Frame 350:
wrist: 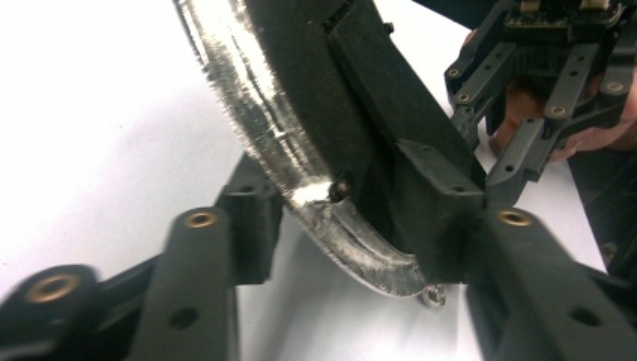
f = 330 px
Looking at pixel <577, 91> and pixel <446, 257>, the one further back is pixel <577, 91>.
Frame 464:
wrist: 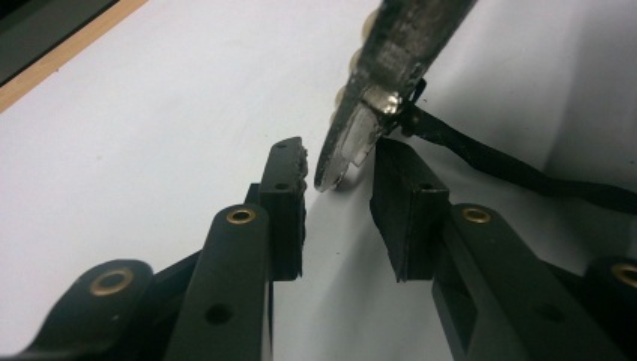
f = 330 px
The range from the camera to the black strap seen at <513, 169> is 13.8 centimeters.
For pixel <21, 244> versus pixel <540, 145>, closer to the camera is pixel <540, 145>.
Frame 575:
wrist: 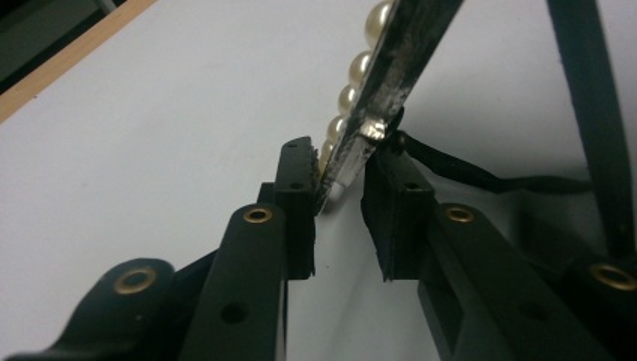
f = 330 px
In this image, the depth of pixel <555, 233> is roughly 13.0 centimeters.
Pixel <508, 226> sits 13.5 centimeters from the camera.
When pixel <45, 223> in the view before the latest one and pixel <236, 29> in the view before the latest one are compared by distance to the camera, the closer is pixel <45, 223> in the view before the latest one.
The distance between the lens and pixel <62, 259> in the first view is 11.3 centimeters.
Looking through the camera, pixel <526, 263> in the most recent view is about 6.4 centimeters away.
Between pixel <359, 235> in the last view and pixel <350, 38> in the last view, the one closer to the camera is pixel <359, 235> in the last view.
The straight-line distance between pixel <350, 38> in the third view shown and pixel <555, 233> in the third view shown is 18.3 centimeters.
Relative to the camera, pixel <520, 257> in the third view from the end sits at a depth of 6.3 centimeters.
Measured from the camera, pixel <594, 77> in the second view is 15.8 centimeters away.
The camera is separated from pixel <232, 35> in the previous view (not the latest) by 25.7 centimeters.
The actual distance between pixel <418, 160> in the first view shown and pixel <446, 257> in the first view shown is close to 2.8 centimeters.
